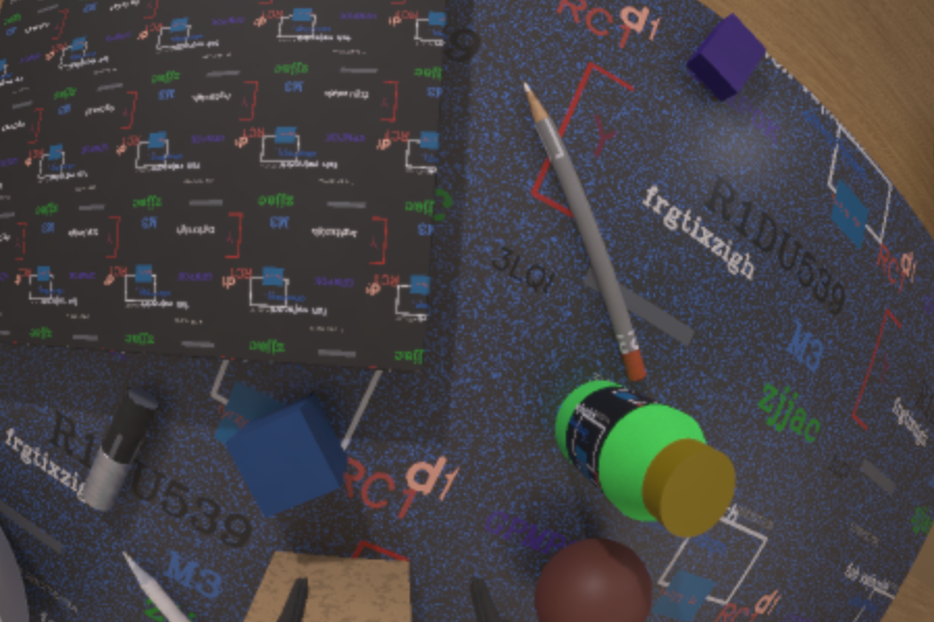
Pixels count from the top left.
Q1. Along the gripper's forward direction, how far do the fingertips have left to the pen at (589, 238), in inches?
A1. 3.7 in.

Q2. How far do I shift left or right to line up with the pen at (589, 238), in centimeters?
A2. Right: 8.8 cm.

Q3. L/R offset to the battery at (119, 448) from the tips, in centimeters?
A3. Left: 12.5 cm.

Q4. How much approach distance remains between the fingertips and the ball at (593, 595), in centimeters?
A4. 3.9 cm.

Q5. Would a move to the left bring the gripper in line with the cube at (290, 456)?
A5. Yes.

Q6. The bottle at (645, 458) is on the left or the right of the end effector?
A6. Right.

